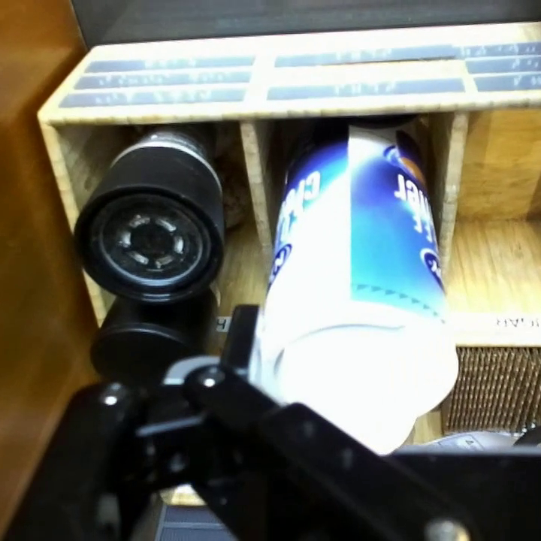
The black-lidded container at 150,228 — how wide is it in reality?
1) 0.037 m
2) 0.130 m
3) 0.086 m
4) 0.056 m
4) 0.056 m

